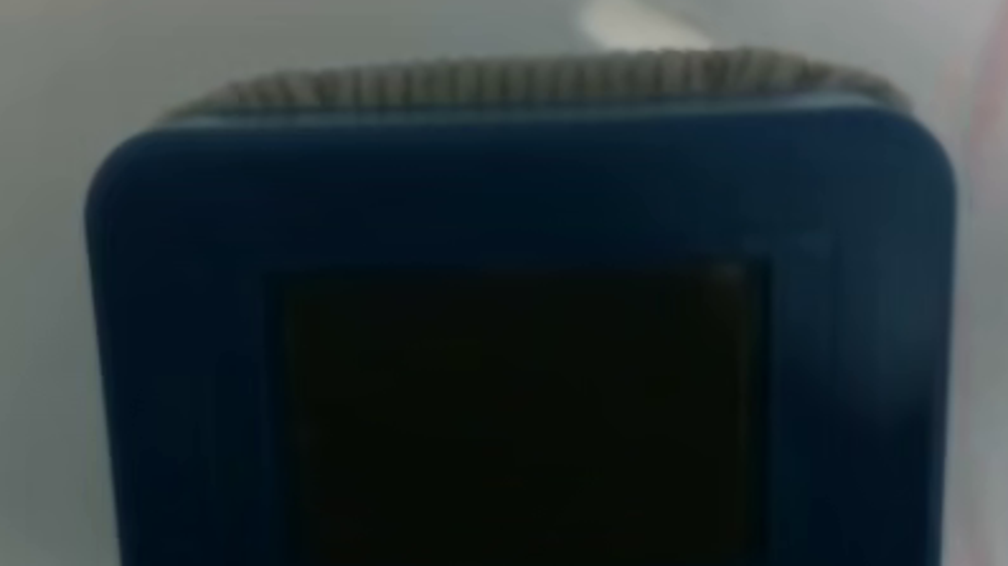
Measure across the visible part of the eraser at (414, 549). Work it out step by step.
Real size ≈ 5.2 cm
Edge pixels: (120, 549), (938, 549)
Apparent size = 938 - 120 = 818 px
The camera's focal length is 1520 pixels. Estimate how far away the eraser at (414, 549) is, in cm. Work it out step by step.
Distance = focal length * real size / apparent size = 1520 * 5.2 / 818 = 9.7 cm
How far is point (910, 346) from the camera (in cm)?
9.5
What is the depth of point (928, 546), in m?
0.098
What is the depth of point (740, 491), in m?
0.097
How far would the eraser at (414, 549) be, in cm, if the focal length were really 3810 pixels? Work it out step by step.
Distance = focal length * real size / apparent size = 3810 * 5.2 / 818 = 24.2 cm
